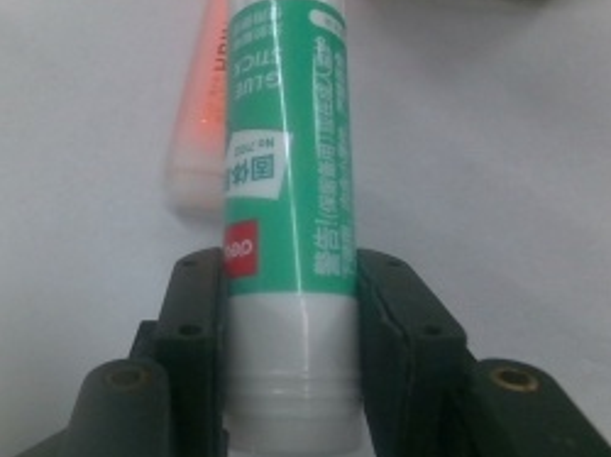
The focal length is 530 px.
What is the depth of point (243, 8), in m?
0.088
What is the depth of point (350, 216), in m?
0.083
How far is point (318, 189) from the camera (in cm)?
7.9
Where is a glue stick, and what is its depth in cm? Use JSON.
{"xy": [292, 333], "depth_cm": 7.5}
